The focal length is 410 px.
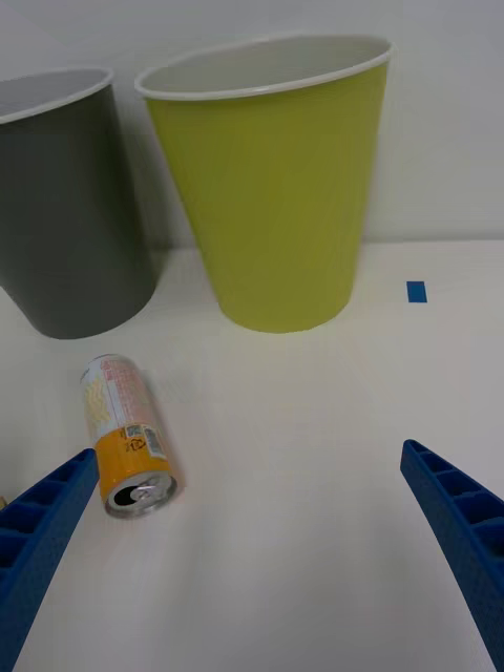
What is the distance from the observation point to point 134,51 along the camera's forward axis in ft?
1.400

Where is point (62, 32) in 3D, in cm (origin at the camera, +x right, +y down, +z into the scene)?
(-19.5, -31.7, 42.3)

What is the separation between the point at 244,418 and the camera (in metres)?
0.356

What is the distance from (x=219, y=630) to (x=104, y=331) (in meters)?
0.321

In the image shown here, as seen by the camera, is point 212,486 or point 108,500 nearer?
point 108,500

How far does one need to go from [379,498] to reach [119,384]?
0.216m

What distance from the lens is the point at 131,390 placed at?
33.4cm

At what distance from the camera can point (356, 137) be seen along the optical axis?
0.307 meters

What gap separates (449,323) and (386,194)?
0.601 feet

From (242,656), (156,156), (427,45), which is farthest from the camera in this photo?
(156,156)

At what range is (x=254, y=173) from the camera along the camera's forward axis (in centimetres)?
30.4

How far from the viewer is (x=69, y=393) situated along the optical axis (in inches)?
15.86

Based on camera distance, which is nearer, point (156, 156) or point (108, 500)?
point (108, 500)

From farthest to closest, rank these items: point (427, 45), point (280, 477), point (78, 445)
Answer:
point (427, 45)
point (78, 445)
point (280, 477)

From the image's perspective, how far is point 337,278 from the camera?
0.403 m

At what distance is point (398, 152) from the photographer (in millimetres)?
458

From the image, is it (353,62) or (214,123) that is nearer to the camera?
(214,123)

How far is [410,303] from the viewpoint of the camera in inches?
17.16

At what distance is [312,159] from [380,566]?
281 millimetres

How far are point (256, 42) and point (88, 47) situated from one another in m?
0.179

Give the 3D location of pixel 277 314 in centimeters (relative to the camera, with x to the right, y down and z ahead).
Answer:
(2.7, -2.2, 41.0)

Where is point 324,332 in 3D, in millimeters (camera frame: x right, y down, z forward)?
(76, -5, 420)

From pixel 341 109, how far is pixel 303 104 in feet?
0.100
